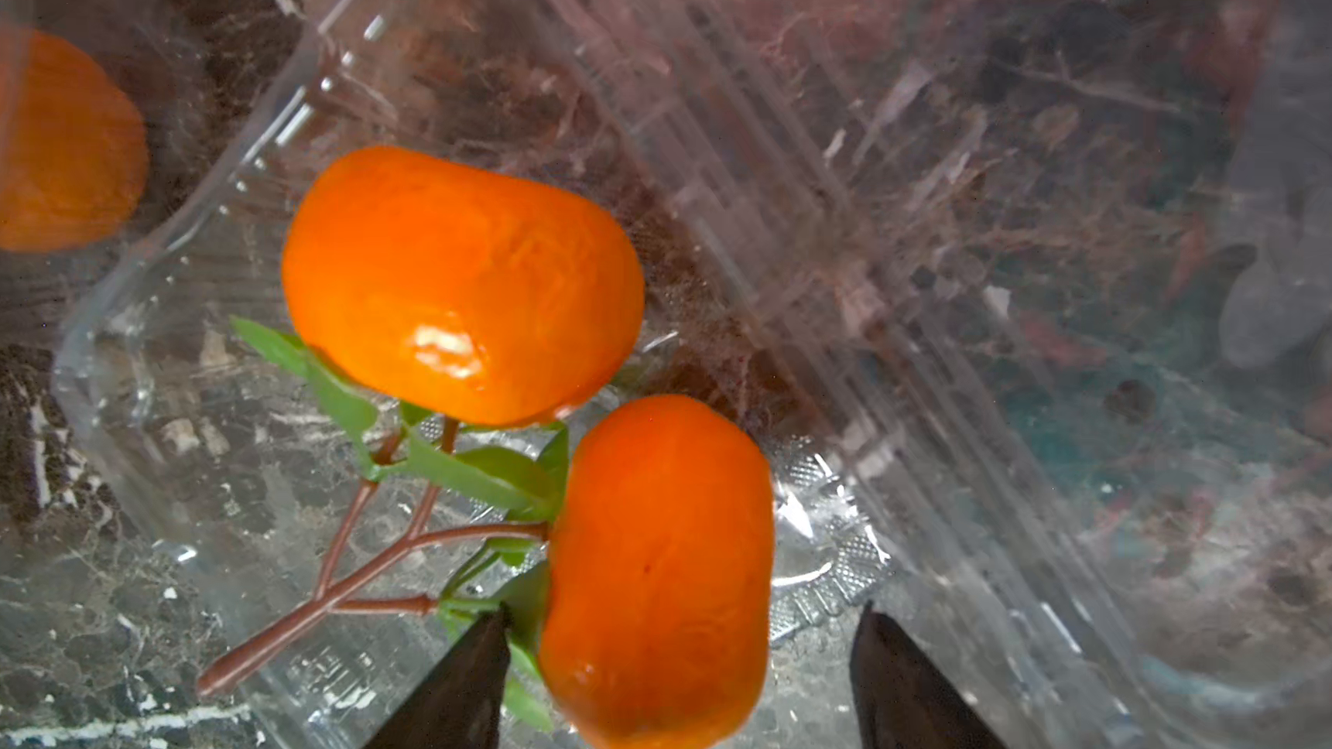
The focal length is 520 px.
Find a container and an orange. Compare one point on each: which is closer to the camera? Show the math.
Container: pixel (950, 246), depth ≈ 12.1 cm
Orange: pixel (662, 536), depth ≈ 9.4 cm
Compare the depths: 9.4 < 12.1
Answer: orange
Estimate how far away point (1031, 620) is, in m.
0.130
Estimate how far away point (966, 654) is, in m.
0.134
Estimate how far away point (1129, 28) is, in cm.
10.8
